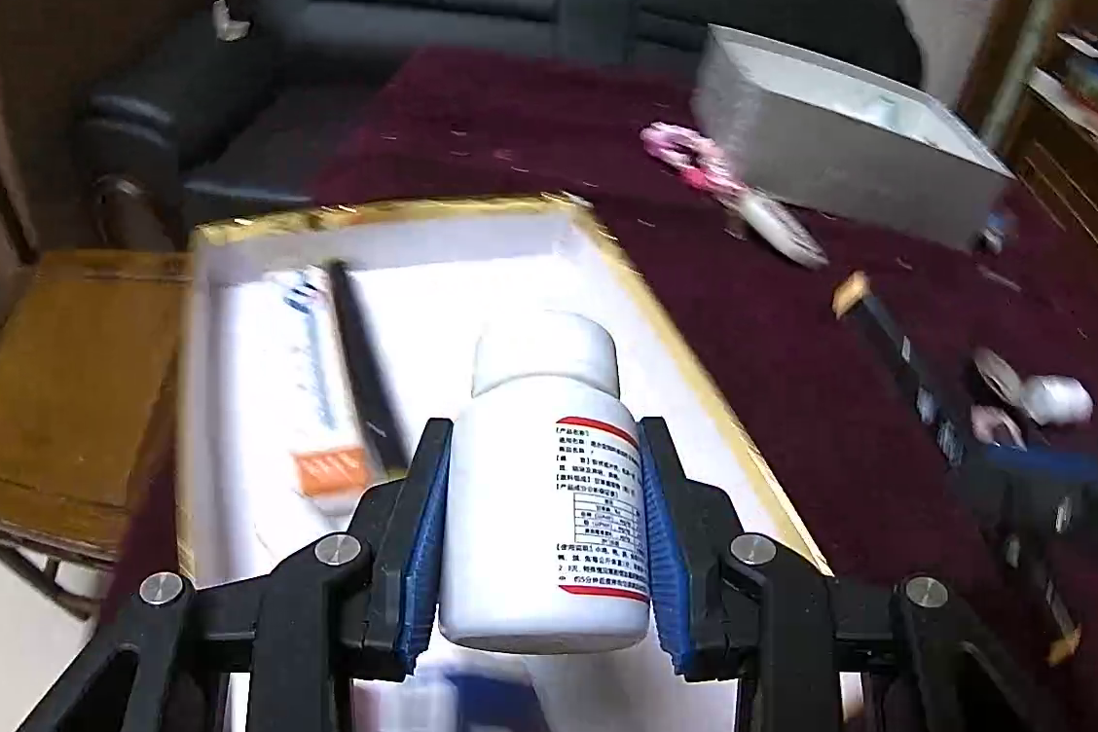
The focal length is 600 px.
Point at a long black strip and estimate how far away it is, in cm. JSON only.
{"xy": [907, 378], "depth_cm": 14.6}
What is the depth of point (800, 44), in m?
1.355
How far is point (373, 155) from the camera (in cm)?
43.5
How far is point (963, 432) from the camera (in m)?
0.132
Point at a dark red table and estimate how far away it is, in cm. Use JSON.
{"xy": [781, 368], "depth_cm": 34.2}
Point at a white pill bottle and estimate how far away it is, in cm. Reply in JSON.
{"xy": [549, 485], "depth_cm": 8.8}
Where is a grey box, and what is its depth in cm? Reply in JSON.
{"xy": [839, 134], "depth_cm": 42.9}
